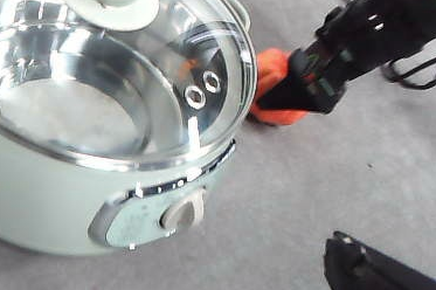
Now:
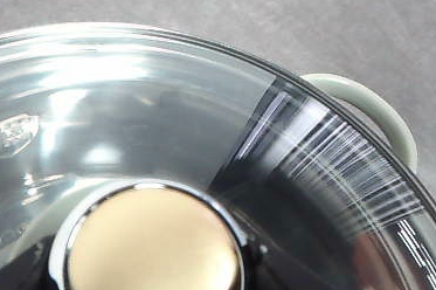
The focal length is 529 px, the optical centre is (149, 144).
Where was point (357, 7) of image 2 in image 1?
[262, 11]
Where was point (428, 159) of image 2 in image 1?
hidden
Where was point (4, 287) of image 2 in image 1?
on the gripper
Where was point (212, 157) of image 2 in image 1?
out of view
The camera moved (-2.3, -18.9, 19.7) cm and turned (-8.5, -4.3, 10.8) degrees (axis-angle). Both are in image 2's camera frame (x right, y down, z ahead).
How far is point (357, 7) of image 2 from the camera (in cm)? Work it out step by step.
Match in image 1: (262, 11)
Lens distortion: small
Without the rotation = (262, 11) rotated by (8.5, 4.3, -10.8) degrees = (275, -104)
Disparity in y = -104 − 7 = -111 px
Pixels from centre = -104 − 144 = -248 px
Depth = (focal length × move down − pixels from centre × move ahead) ÷ disparity = (529 × (-18.9) − (-248) × 19.7) ÷ (-111) = (-9998.1 − (-4885.6)) ÷ (-111) = -5112.5 ÷ (-111) = 46.1 cm
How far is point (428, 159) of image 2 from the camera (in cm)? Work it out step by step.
Match in image 1: hidden, so can't triangulate
Estimated depth ≈ 38.5 cm
